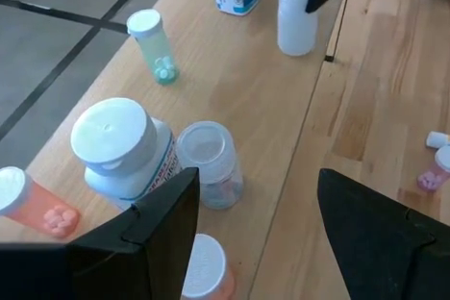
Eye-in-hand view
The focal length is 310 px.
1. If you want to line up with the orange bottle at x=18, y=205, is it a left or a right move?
My answer: left.
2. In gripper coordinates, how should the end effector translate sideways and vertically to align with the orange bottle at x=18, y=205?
Move the gripper 13.0 centimetres left and 4.1 centimetres down.
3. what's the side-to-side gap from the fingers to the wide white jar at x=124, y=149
That's 6.4 centimetres left.
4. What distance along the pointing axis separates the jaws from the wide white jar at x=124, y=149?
4.0 centimetres forward.
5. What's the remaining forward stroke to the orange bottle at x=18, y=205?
4.8 centimetres or so.
